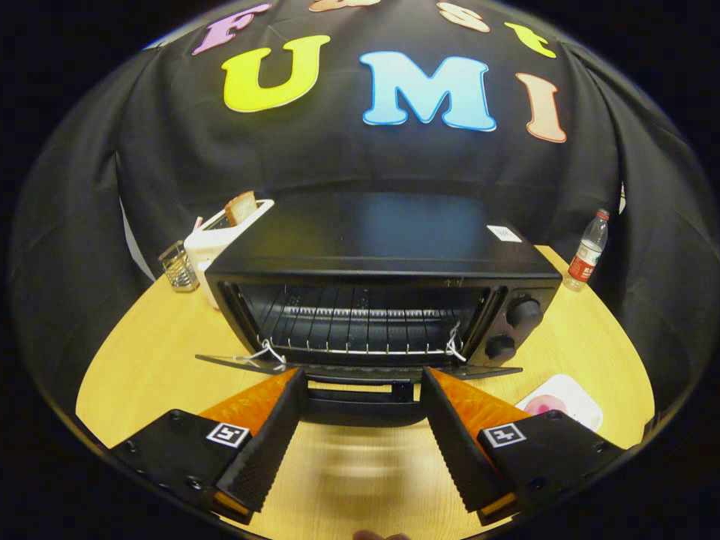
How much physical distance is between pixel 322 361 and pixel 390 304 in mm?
130

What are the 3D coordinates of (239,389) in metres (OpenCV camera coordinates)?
(-0.169, 0.188, 0.263)

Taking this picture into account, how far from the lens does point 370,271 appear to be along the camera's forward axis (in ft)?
0.580

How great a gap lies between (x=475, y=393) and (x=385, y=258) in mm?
132

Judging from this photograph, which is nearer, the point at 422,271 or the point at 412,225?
the point at 422,271

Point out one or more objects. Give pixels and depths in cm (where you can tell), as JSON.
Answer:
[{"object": "white toaster", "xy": [220, 236], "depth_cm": 29.7}, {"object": "black toaster oven", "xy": [381, 247], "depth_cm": 20.8}, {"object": "oven door", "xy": [258, 366]}, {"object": "bottle", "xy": [589, 251]}, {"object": "white plate", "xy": [568, 397]}, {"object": "glass", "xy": [178, 266]}]

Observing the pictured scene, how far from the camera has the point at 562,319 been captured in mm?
339

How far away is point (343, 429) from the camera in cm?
21.9

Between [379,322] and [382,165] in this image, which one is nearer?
[379,322]

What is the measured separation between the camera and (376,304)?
1.104 ft

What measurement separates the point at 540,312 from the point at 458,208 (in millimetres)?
194

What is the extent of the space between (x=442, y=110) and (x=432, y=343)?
0.608 metres

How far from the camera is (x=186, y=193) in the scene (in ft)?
1.814

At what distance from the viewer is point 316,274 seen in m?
0.177

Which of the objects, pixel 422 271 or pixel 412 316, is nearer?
pixel 422 271

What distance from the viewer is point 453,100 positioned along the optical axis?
43.1 cm

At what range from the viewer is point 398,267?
0.593ft

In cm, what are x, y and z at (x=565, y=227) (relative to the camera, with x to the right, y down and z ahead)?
(72.2, -17.7, 60.3)
